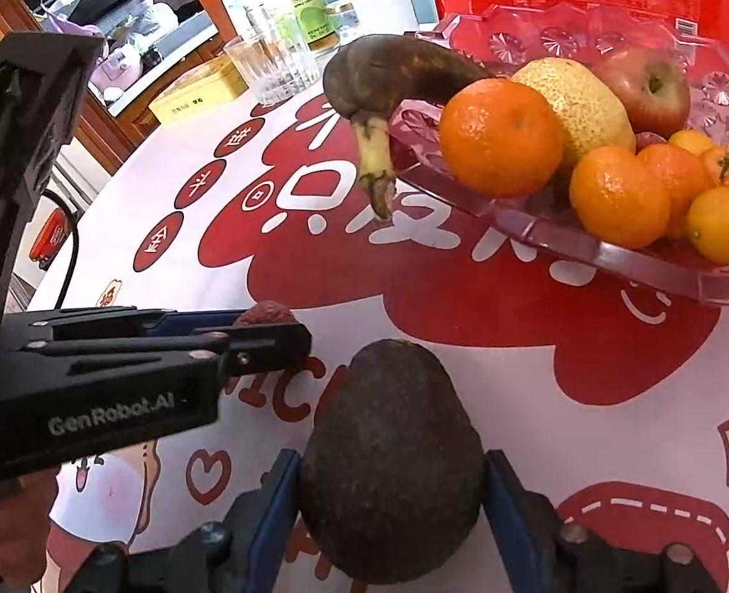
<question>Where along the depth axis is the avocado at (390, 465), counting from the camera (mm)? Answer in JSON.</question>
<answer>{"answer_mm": 90}</answer>
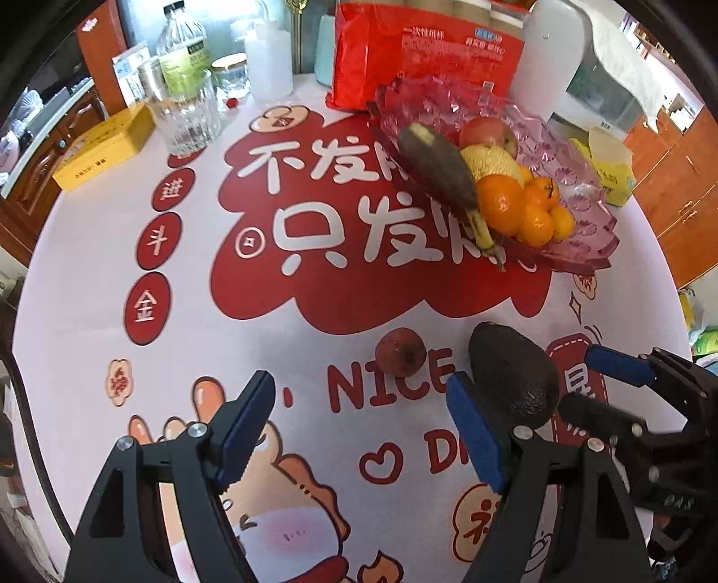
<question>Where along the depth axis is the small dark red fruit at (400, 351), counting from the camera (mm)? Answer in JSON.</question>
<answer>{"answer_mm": 161}</answer>
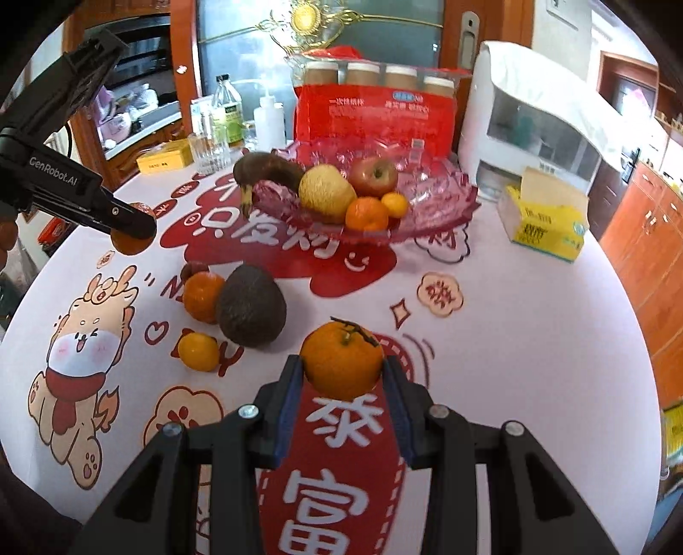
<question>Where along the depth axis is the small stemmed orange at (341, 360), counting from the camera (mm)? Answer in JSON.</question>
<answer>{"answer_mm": 108}</answer>
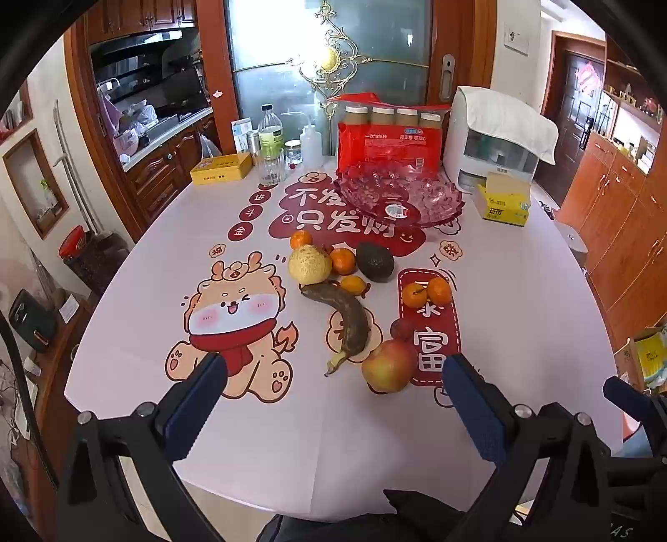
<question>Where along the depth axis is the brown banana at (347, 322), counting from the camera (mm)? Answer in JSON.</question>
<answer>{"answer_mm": 347}</answer>
